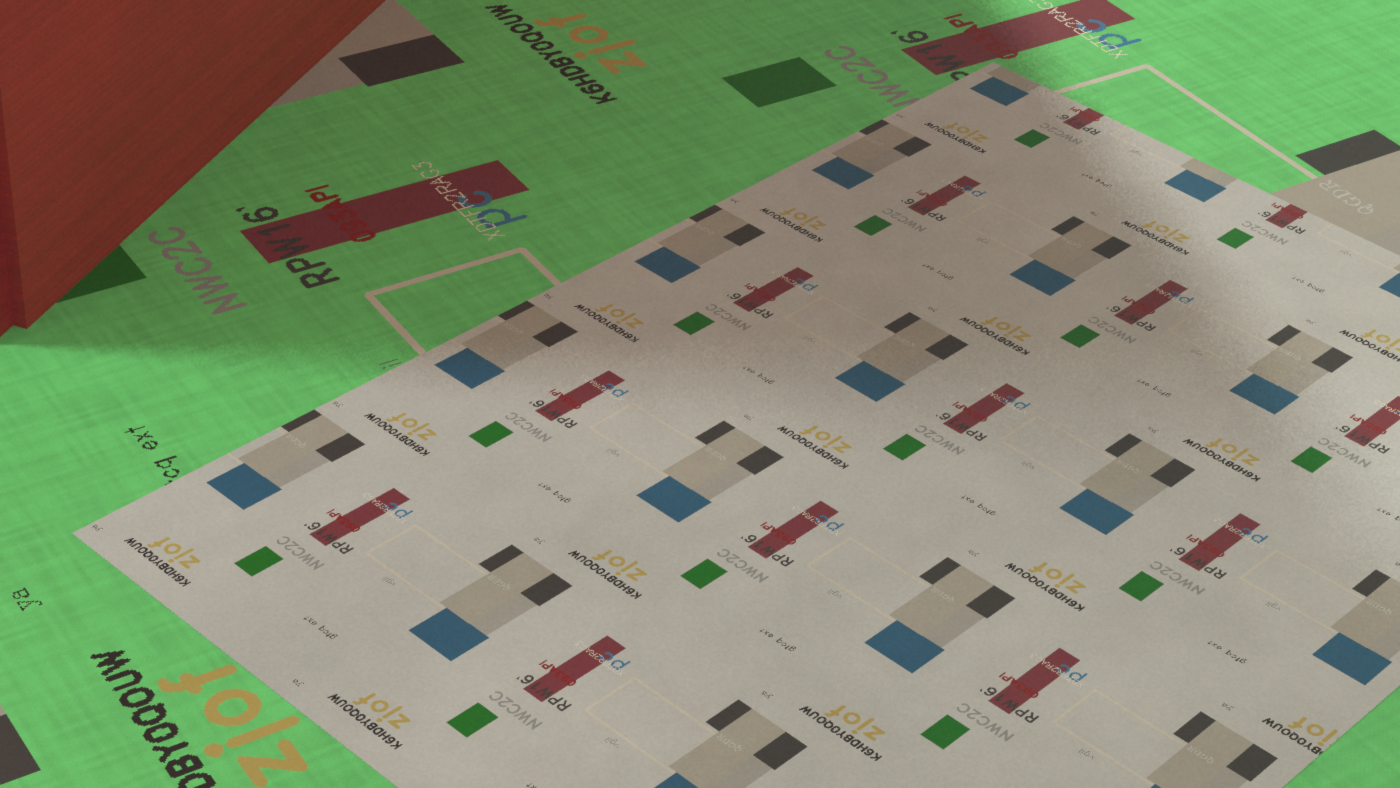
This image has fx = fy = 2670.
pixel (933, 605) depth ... 53.3 centimetres
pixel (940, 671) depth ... 51.7 centimetres
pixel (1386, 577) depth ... 54.8 centimetres
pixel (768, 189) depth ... 65.7 centimetres
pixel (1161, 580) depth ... 54.3 centimetres
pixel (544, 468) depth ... 56.2 centimetres
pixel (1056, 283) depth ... 63.1 centimetres
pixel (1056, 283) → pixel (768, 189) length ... 7.6 centimetres
